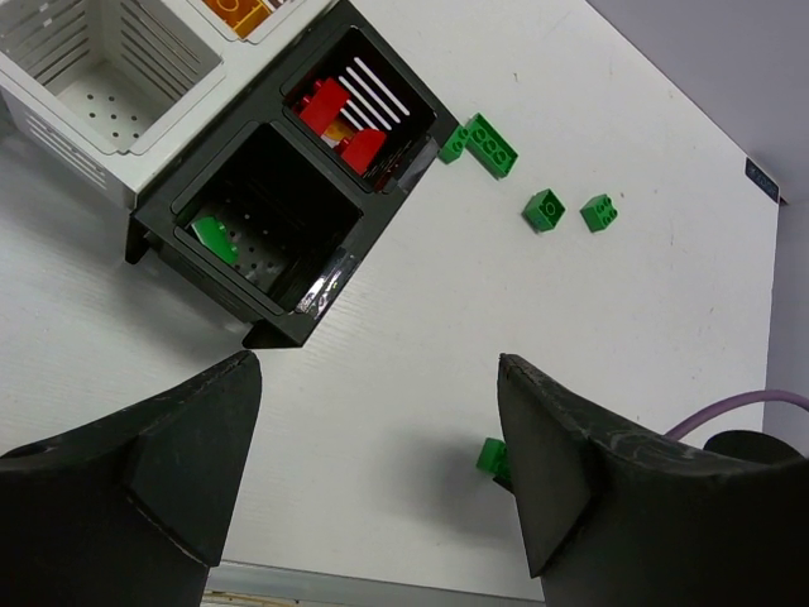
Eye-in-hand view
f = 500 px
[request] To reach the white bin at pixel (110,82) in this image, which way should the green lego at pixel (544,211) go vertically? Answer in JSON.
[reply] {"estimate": "up"}
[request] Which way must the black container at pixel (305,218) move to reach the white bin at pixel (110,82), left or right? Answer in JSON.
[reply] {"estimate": "left"}
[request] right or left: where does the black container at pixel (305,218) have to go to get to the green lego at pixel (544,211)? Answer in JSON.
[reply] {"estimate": "right"}
